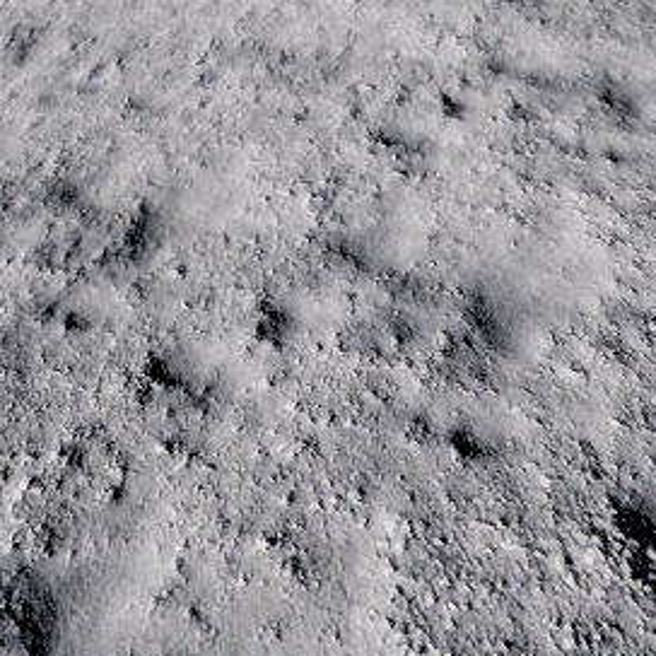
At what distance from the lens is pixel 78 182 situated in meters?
9.93

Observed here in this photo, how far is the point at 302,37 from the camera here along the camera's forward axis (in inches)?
469

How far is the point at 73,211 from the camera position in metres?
9.42

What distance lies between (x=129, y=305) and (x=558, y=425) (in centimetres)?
432

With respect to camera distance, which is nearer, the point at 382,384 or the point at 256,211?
the point at 382,384

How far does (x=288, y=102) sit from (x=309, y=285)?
13.1 feet

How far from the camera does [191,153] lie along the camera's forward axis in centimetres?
988

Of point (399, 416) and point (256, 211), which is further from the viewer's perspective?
point (256, 211)

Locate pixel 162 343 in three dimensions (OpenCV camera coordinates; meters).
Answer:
(-1.48, 0.10, 7.22)

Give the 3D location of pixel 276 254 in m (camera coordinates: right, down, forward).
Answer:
(-0.51, -0.80, 7.96)

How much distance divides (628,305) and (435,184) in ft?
8.93

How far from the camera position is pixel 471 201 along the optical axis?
794 centimetres

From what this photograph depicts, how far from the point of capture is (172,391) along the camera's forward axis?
672cm

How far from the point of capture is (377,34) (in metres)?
11.5

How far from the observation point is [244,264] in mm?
7934

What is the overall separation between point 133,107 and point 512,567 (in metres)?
8.85

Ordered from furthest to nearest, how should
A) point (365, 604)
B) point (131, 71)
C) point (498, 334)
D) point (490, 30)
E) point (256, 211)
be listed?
1. point (131, 71)
2. point (490, 30)
3. point (256, 211)
4. point (498, 334)
5. point (365, 604)

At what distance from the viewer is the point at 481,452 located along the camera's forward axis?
5.59 metres

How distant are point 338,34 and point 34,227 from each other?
5.53 m

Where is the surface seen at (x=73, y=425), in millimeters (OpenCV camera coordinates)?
(-2064, 756, 6649)

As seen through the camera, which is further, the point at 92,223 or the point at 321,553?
the point at 92,223

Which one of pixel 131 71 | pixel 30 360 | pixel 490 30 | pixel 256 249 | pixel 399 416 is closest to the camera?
pixel 399 416

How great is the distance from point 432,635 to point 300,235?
4.50 m
